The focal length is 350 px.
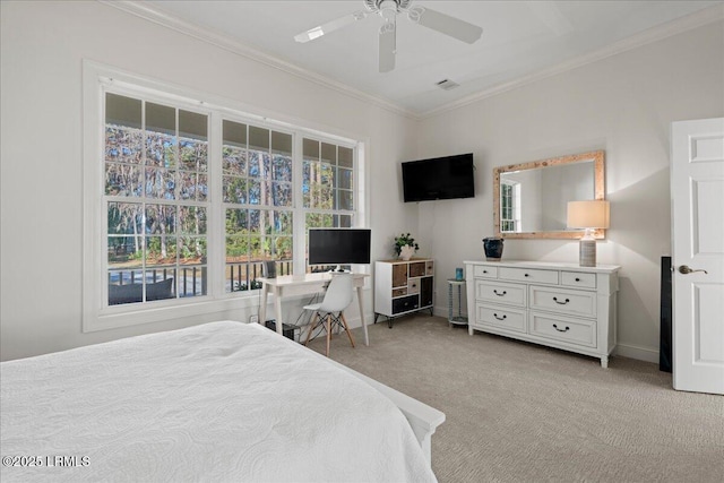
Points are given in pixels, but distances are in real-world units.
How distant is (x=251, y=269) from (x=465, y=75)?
128 inches

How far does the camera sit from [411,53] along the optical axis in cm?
355

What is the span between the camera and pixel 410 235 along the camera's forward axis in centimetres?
514

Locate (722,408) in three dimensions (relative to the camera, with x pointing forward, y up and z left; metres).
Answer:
(2.35, -1.13, -2.43)

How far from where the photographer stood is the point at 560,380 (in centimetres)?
282

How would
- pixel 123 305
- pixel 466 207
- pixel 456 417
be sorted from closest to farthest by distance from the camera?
1. pixel 456 417
2. pixel 123 305
3. pixel 466 207

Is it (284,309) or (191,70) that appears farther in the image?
(284,309)

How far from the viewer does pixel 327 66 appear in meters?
3.81

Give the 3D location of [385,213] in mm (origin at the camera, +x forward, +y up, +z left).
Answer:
(4832, 392, -321)

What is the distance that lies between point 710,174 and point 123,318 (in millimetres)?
4608

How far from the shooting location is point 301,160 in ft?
13.2

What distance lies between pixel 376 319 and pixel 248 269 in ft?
6.27

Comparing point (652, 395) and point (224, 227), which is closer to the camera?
point (652, 395)

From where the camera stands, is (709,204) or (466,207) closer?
(709,204)

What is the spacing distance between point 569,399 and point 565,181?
2322mm

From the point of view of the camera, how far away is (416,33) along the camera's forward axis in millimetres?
3201

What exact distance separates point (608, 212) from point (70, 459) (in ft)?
13.2

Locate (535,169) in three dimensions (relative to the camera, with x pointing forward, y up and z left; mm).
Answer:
(4027, 836, -2006)

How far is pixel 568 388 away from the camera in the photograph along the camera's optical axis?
267 cm

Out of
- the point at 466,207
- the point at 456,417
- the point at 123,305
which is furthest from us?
the point at 466,207

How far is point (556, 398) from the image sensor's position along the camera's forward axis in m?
2.51

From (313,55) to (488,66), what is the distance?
1882mm

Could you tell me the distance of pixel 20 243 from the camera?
234 cm
